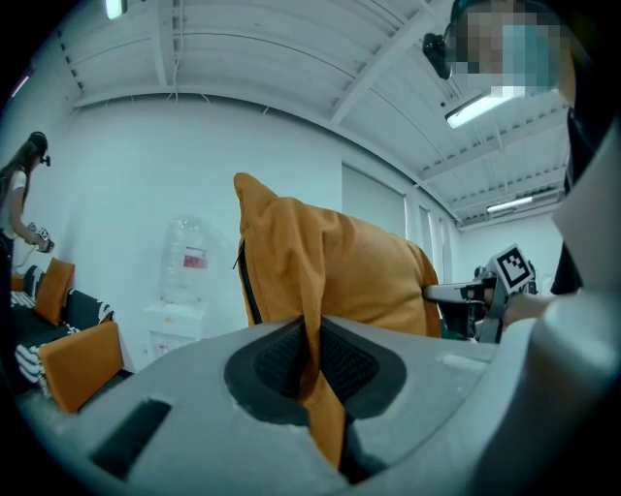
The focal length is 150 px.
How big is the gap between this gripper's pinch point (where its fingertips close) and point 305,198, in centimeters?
127.3

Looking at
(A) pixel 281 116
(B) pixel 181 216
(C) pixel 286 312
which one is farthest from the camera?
(A) pixel 281 116

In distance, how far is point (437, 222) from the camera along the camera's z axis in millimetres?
2764

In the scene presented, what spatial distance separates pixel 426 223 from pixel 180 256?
375.0 centimetres

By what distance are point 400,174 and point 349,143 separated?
114.0 cm

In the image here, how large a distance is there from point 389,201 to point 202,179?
2406 mm

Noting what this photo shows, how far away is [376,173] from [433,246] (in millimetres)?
2083

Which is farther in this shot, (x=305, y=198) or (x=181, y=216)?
(x=305, y=198)

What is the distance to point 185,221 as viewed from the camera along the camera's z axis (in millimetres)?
628

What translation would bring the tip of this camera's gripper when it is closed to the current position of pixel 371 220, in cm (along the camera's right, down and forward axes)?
(77.9, -37.4, 170.0)

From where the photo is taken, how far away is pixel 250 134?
1143 mm

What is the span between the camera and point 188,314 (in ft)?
1.927

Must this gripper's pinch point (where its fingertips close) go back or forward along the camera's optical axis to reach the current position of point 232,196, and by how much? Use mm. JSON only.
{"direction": "forward", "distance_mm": 914}

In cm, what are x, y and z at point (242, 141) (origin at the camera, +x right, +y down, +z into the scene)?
(-62.4, -94.2, 110.0)

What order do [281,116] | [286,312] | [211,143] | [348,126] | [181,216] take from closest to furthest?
1. [286,312]
2. [181,216]
3. [211,143]
4. [281,116]
5. [348,126]

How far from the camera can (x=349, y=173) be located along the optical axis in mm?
1772

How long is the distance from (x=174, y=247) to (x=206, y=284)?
0.940 ft

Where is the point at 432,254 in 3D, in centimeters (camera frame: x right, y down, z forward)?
(252.6, 19.6, 252.7)

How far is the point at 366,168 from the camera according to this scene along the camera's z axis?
1806 mm

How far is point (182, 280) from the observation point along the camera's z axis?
0.587m

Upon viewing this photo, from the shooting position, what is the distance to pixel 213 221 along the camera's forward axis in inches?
37.23

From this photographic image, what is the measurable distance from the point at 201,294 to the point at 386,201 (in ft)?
8.022

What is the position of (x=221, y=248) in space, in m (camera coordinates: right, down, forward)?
(-0.624, 0.025, 0.937)

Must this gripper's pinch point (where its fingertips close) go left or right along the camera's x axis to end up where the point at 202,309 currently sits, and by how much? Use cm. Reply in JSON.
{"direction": "left", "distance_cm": 62.5}

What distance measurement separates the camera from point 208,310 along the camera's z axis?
729 mm

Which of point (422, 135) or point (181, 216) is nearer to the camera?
point (181, 216)

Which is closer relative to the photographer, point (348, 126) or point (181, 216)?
point (181, 216)
